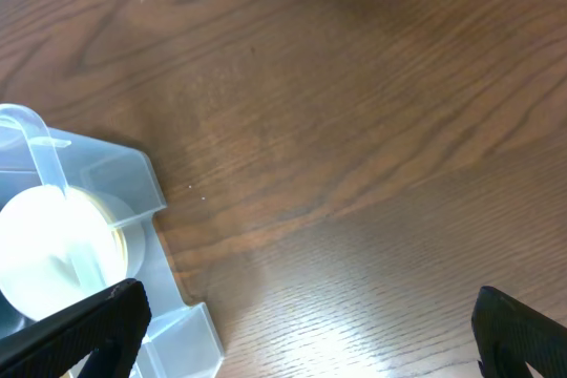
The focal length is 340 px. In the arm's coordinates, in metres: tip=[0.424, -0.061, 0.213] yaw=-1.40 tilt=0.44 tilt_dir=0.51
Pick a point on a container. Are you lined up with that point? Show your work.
Container: pixel (46, 161)
Going straight down, the gripper lands at: (343, 221)
Error right in the picture ≈ -0.178 m
Error up in the picture ≈ 0.048 m
Picture right, in the arm's axes = (cos(yaw), sin(yaw)) = (cos(-1.40), sin(-1.40)) = (0.170, -0.985)
Picture up, in the arm's axes = (-sin(yaw), cos(yaw)) = (0.985, 0.170)
Move = error right × picture right + error up × picture up = -0.178 × (0.170, -0.985) + 0.048 × (0.985, 0.170) = (0.017, 0.183) m
Goal = tip + move = (0.424, -0.061) + (0.017, 0.183) = (0.441, 0.122) m
Length of the move = √(0.017² + 0.183²) = 0.184 m
Lined up (within 0.02 m)? 0.184 ≥ 0.02, so no
